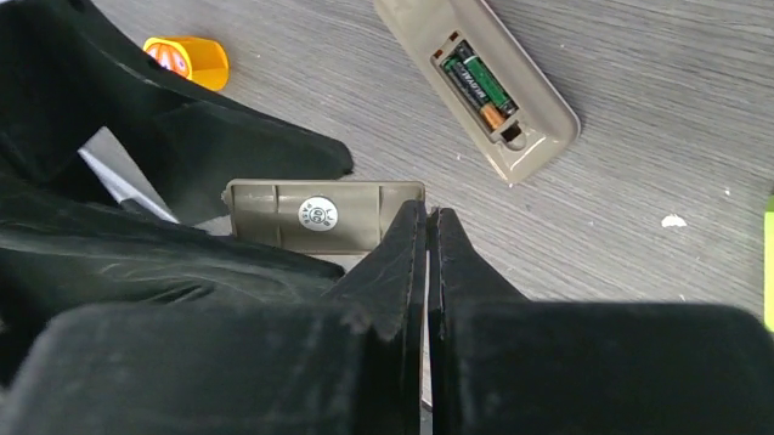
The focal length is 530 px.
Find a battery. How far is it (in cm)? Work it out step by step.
Pixel: (478, 69)
Endpoints: (459, 45), (511, 113)
Apparent size = sqrt((511 - 459)^2 + (113 - 45)^2) = 86 px
True size: about 4.3 cm
Depth = focal length * true size / apparent size = 530 * 4.3 / 86 = 26.5 cm
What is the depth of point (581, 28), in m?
0.25
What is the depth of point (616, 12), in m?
0.24
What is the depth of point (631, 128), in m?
0.24
